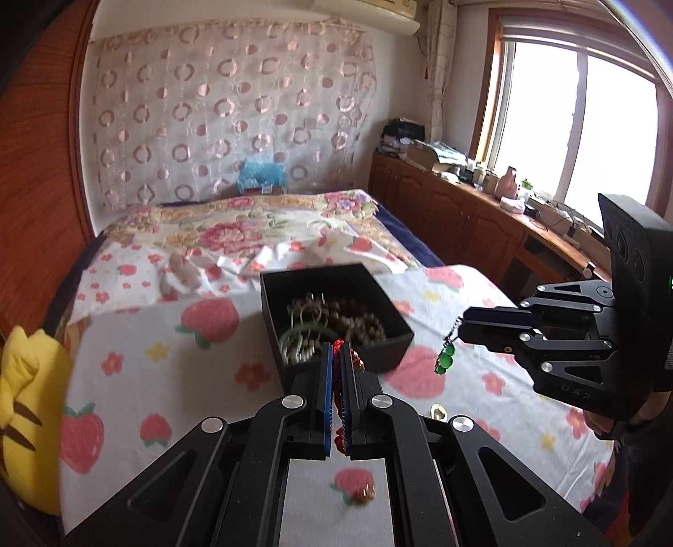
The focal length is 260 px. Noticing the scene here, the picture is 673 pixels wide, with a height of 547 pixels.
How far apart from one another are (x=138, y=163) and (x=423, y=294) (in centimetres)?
206.8

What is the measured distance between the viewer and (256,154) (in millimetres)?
1746

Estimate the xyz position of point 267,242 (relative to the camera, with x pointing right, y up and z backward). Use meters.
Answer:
(-0.271, 0.172, -0.985)

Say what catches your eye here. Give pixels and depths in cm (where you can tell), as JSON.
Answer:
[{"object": "black open box", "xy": [337, 312], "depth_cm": 28.6}, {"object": "yellow plush", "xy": [30, 412]}, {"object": "small gold trinket", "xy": [364, 498], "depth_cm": 15.4}]

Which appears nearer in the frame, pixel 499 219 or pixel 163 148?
pixel 499 219

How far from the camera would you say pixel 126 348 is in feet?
0.73

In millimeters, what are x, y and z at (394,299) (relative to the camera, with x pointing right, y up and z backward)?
(83, -18, -361)

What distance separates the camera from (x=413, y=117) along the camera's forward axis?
6.229 feet

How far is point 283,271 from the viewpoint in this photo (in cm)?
28.3

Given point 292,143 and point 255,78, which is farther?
point 292,143

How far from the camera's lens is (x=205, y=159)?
1.58m

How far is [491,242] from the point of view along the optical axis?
1242mm

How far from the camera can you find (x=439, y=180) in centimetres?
150.9

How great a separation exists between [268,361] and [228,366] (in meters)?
0.04

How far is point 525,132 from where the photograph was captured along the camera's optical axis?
49.68 inches

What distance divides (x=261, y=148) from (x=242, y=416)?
1.99 meters

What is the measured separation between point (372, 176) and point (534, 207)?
4.649ft

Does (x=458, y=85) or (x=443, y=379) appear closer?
(x=443, y=379)
